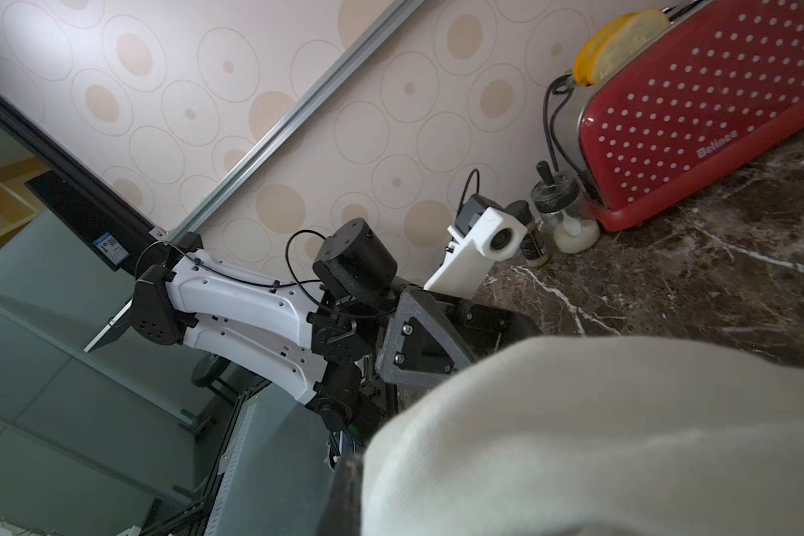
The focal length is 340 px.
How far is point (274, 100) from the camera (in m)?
0.608
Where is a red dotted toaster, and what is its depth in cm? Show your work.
Pixel: (729, 84)
Endpoints: (657, 39), (735, 168)
Span in pixels = √((735 - 657)² + (168 - 39)²) = 151 px
True span ≈ 18.7 cm
Distance from the camera = focal length · true span / span in pixels = 340 · 18.7 / 151 = 42.1 cm
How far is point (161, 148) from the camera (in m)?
0.651
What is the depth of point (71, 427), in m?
2.108
